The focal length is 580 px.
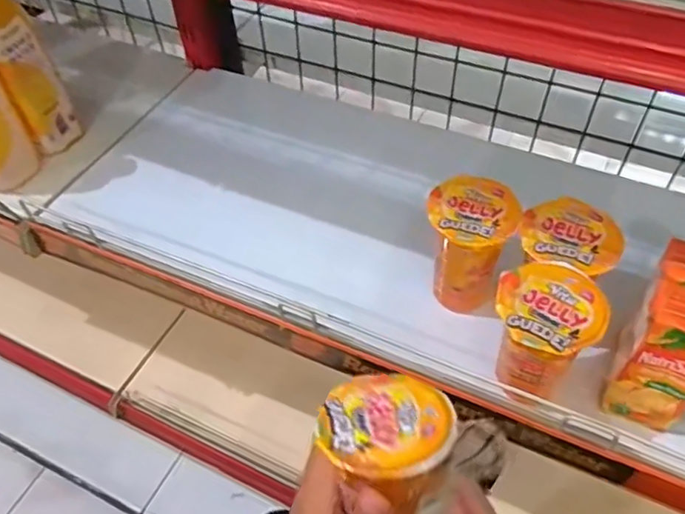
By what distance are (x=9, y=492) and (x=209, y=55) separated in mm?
953

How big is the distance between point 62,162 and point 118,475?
2.489ft

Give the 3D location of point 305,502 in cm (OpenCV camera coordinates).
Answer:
(-2.0, 13.3, 31.4)

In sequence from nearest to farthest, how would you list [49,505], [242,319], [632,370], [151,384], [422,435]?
[422,435], [632,370], [242,319], [151,384], [49,505]

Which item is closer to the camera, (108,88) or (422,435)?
(422,435)

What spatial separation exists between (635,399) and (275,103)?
0.544 meters

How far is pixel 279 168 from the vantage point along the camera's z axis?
2.024 ft

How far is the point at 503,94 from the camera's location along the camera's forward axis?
2.097ft

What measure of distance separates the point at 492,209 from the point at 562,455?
0.196m

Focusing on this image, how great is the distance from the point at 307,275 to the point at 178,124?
0.243m

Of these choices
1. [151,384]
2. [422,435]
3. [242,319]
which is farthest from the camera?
[151,384]

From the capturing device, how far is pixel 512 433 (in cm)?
45.3

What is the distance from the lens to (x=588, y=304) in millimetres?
383

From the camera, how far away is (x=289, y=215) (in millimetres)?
595

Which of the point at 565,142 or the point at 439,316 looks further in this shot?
the point at 565,142

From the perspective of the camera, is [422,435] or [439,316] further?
[439,316]

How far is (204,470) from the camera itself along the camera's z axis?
1123 mm

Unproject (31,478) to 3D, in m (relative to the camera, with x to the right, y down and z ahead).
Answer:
(-0.624, 0.443, 1.166)

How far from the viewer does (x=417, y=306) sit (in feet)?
1.849

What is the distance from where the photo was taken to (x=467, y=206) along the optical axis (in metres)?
0.447

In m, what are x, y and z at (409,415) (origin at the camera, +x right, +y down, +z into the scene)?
(0.035, 0.083, 0.303)

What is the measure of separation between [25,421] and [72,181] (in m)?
0.749

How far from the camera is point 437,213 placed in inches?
17.34
